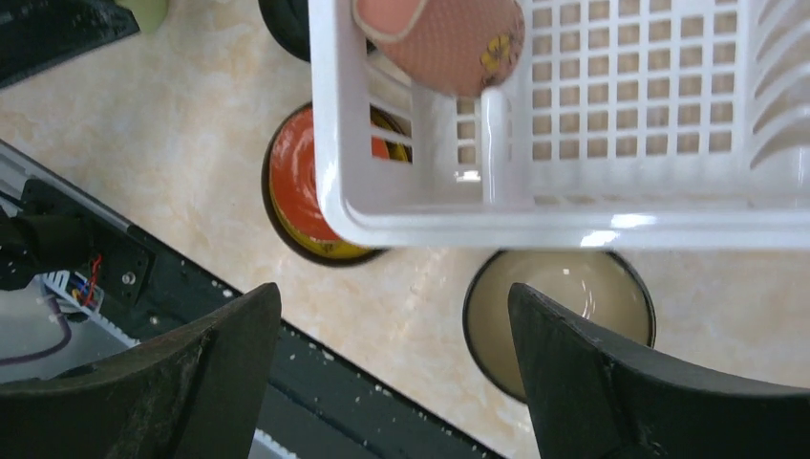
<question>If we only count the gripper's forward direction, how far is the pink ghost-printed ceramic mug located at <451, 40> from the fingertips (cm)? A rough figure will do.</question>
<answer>16 cm</answer>
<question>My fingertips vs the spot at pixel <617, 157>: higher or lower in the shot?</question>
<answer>Lower</answer>
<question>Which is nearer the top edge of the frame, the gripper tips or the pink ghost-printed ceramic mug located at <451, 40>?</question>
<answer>The pink ghost-printed ceramic mug located at <451, 40></answer>
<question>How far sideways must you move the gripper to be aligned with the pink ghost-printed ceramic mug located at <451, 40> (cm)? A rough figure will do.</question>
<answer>Right: 3 cm</answer>
